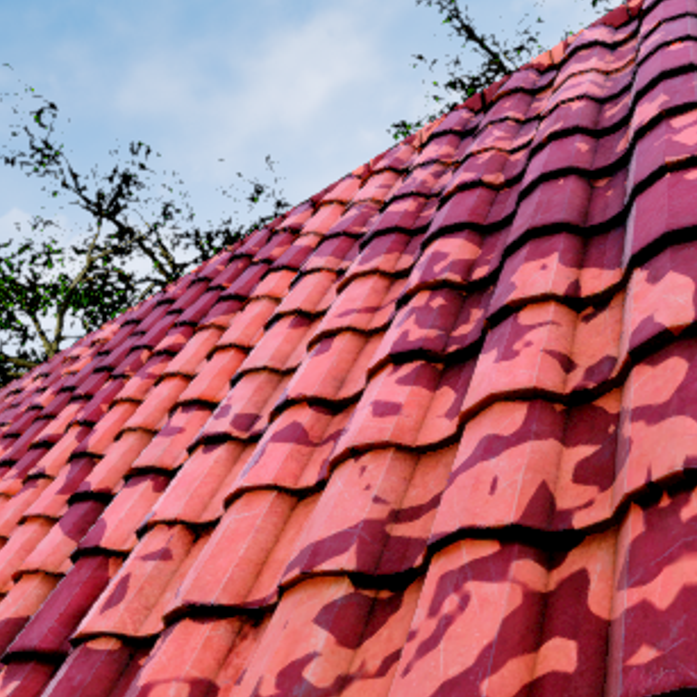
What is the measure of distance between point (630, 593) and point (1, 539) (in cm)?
416

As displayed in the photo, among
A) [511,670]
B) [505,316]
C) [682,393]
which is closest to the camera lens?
[511,670]

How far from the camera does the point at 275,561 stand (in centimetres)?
242

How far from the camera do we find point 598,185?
9.96ft

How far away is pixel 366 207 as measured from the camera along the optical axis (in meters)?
5.01

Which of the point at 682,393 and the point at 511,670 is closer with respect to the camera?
the point at 511,670

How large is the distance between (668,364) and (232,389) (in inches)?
97.2

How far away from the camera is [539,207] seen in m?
2.96

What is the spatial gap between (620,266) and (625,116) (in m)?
1.31

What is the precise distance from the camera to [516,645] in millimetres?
1440

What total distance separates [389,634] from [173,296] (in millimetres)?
5518

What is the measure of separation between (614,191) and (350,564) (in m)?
1.85

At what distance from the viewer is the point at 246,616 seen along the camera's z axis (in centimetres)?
231

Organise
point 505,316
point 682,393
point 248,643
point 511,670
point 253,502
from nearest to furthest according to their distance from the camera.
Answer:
1. point 511,670
2. point 682,393
3. point 248,643
4. point 505,316
5. point 253,502

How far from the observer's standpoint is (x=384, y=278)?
3744 millimetres

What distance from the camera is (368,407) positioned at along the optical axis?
259cm

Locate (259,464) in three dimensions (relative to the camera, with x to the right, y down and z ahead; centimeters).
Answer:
(-32, 45, 282)

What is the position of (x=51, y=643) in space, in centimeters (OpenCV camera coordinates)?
(-115, 117, 296)

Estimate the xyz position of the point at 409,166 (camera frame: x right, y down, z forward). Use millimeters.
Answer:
(475, -1283, 5410)

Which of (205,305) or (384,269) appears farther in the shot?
(205,305)

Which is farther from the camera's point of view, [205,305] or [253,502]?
[205,305]

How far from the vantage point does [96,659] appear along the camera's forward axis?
258cm

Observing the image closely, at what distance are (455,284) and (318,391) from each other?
2.38 feet
